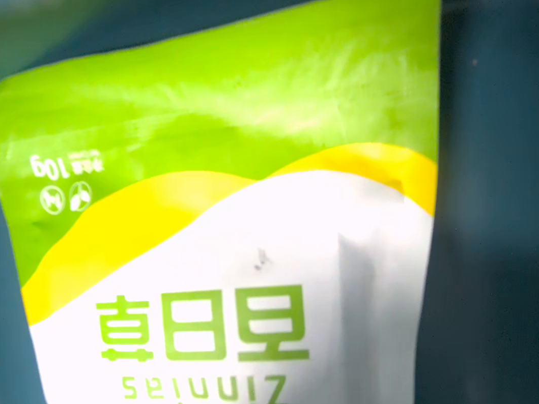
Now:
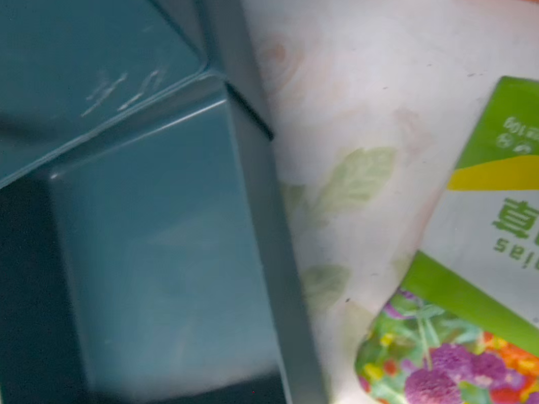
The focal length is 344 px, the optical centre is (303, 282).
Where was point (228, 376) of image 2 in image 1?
out of view
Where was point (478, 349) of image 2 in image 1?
moved
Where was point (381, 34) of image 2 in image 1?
out of view
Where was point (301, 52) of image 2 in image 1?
out of view
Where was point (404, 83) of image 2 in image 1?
out of view
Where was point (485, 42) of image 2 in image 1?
out of view
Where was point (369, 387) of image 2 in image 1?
out of view
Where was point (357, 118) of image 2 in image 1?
out of view
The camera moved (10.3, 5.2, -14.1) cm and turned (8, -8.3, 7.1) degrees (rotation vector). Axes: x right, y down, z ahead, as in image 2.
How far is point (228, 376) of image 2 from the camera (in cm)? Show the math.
In image 1: out of view, so can't triangulate
Estimated depth ~ 22.9 cm
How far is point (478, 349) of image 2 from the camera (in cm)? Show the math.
In image 1: it moved, so can't triangulate
Estimated depth ~ 18.2 cm
